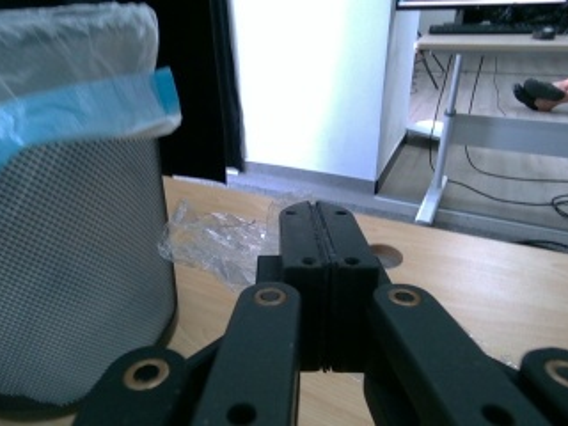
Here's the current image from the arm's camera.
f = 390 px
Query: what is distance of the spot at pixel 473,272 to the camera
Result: Somewhere near 16.8 in.
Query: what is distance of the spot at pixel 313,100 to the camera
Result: Somewhere near 69.5 in.
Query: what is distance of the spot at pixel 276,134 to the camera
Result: Somewhere near 76.1 in.
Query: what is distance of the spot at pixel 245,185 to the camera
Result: Somewhere near 81.3 in.
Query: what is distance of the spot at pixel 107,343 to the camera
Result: Somewhere near 11.7 in.
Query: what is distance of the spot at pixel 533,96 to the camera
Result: Somewhere near 107.7 in.
